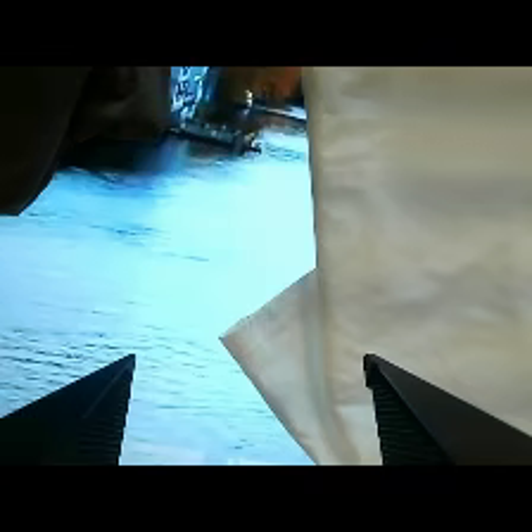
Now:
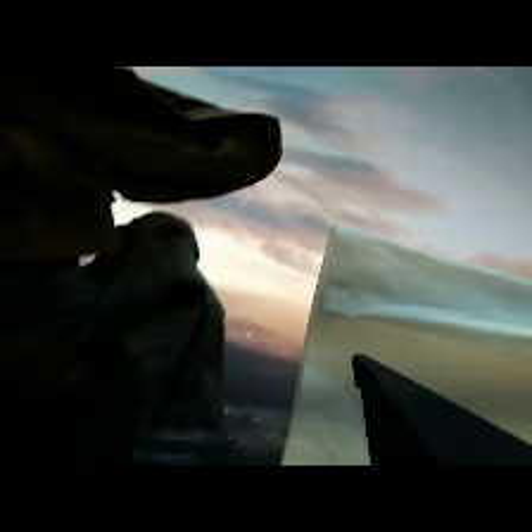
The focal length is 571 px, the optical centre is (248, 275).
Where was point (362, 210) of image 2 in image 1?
out of view
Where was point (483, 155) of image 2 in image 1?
out of view
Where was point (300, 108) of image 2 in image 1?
out of view
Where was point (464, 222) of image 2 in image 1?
out of view
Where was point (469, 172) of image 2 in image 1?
out of view
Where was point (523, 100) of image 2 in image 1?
out of view
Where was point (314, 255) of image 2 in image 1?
out of view
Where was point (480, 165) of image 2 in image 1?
out of view
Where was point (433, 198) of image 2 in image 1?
out of view
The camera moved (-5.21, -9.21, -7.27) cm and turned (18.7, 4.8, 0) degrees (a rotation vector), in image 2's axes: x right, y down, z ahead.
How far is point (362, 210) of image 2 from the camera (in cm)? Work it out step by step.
Match in image 1: out of view, so can't triangulate
Depth ≈ 51.4 cm
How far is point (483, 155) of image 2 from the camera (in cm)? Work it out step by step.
Match in image 1: out of view, so can't triangulate
Depth ≈ 54.6 cm
